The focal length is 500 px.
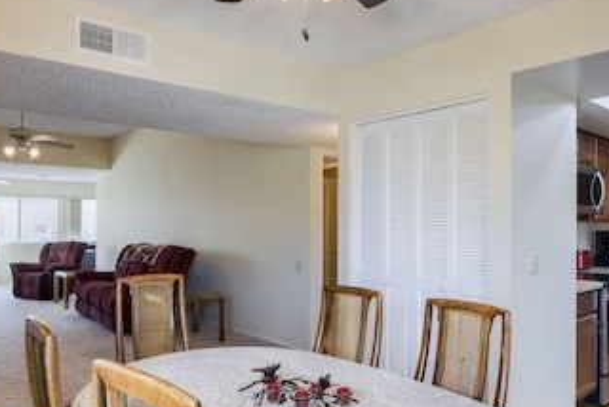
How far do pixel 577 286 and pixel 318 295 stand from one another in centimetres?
235

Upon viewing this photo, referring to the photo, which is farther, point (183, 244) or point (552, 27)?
point (183, 244)

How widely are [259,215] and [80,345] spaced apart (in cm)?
234

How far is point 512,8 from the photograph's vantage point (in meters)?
2.56

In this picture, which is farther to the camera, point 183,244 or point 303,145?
point 183,244

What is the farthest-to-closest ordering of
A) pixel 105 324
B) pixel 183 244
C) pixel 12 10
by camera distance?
pixel 183 244, pixel 105 324, pixel 12 10

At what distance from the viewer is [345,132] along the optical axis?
364cm

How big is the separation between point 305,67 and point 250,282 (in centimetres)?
302

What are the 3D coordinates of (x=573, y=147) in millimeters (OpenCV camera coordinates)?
(1738, -354, 3222)

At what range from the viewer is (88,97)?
308 centimetres

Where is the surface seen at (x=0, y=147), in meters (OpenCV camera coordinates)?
(-4.41, -0.80, 7.38)

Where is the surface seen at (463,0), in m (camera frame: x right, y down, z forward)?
(0.78, -0.98, 2.48)

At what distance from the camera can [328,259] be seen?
546cm

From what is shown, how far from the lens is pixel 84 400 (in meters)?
1.69

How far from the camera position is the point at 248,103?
3260mm

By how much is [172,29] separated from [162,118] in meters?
0.93

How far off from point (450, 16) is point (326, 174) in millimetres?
3119

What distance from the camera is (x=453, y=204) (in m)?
2.92

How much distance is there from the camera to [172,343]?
107 inches

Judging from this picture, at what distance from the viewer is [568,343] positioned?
306cm

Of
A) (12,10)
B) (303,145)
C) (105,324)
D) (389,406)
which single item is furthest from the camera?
(105,324)

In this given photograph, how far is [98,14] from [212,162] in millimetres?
3888
